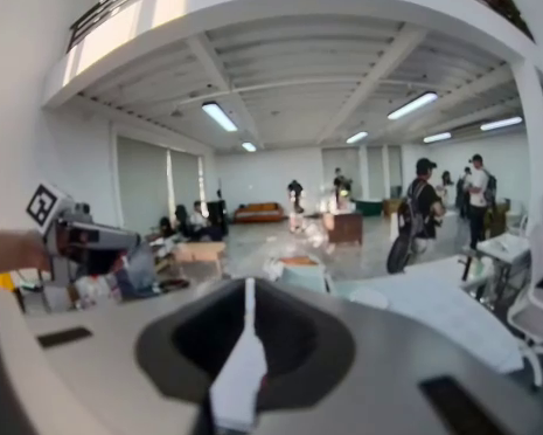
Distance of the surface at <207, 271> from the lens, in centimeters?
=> 299.9 cm.
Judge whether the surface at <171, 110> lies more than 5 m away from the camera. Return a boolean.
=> False
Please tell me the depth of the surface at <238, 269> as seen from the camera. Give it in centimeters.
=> 307.0 cm.
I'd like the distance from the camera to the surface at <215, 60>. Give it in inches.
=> 49.2 in.
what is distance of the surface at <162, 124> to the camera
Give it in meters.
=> 2.959 m.
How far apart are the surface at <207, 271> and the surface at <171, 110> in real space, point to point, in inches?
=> 117.1 in.
